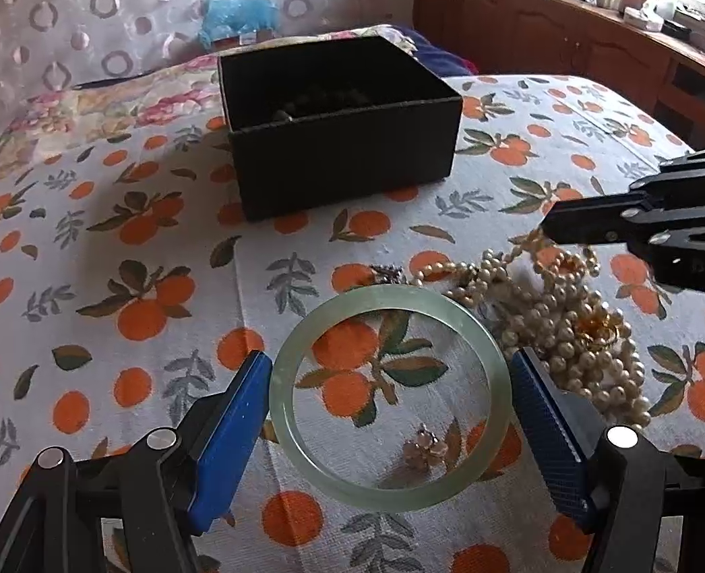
### depth of the point at column 511, row 115 relative to the point at column 410, row 563, how much more
Report lengths in cm. Leave out the unit.
19

### Is the point at column 444, row 458 further away from the camera than the point at column 308, row 307? (yes/no)
No.

### Compute the depth of the point at column 563, row 3 in camera coordinates. Report lengths in cm. Leave out the unit.
110

### what is distance between the point at column 223, row 387 and the point at column 444, row 458
Report lengths in cm. Leave out the unit.
9

